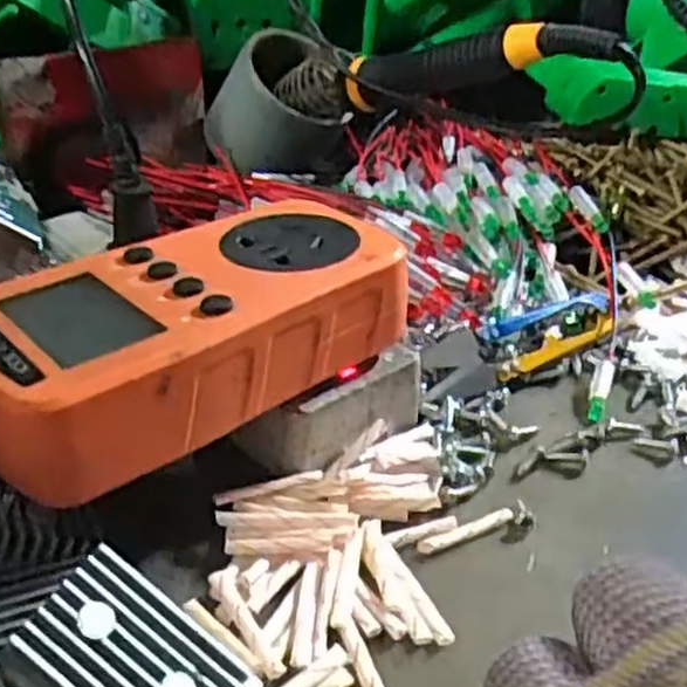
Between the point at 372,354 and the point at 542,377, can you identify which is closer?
the point at 372,354

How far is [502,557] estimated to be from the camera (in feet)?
0.789

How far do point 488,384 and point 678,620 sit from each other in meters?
0.169

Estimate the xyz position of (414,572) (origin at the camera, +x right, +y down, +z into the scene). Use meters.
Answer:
(0.019, 0.062, 0.233)

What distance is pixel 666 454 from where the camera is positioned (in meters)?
0.283

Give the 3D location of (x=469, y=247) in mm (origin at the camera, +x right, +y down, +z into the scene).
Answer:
(51, -39, 346)

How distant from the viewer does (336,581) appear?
0.734 ft

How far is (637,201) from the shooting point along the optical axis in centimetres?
41.5

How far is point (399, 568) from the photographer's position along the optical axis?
9.16 inches

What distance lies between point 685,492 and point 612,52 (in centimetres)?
16.0

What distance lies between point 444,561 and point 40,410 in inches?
4.58

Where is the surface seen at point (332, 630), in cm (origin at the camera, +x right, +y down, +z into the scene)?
(-0.3, 7.1, 21.2)

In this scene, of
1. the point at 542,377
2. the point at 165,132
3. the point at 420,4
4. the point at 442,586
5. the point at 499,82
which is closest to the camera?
the point at 442,586

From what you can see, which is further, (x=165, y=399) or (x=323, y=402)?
(x=323, y=402)

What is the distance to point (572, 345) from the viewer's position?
0.328m

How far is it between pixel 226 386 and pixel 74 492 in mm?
46

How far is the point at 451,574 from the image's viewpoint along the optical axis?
0.234 metres

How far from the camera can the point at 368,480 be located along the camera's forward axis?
254 millimetres

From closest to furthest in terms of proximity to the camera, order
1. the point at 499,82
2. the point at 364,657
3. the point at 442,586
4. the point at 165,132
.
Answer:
the point at 364,657 < the point at 442,586 < the point at 499,82 < the point at 165,132

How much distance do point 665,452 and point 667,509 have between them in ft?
0.091

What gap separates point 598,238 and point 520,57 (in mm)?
89

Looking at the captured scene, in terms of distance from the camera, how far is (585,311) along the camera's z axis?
34.2 centimetres

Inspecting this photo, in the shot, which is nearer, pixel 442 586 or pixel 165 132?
pixel 442 586
